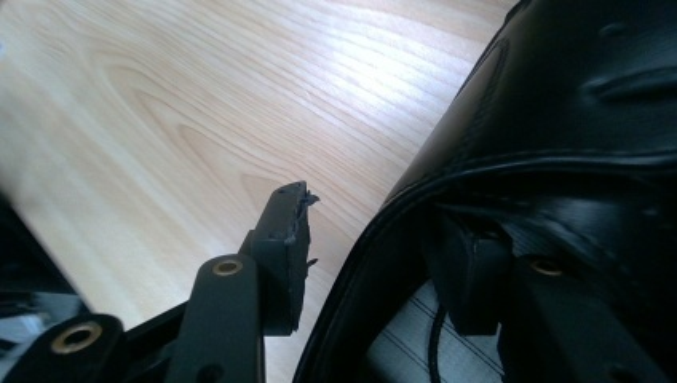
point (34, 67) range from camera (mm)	279
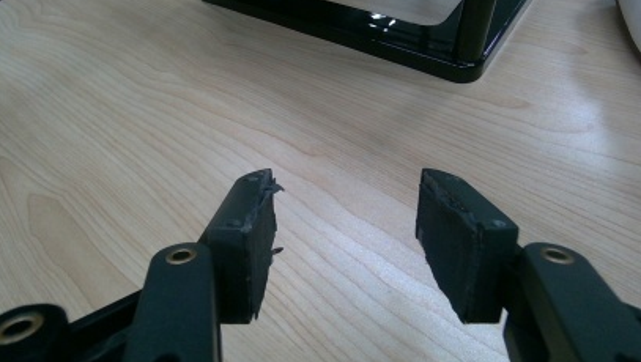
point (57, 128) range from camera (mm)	261
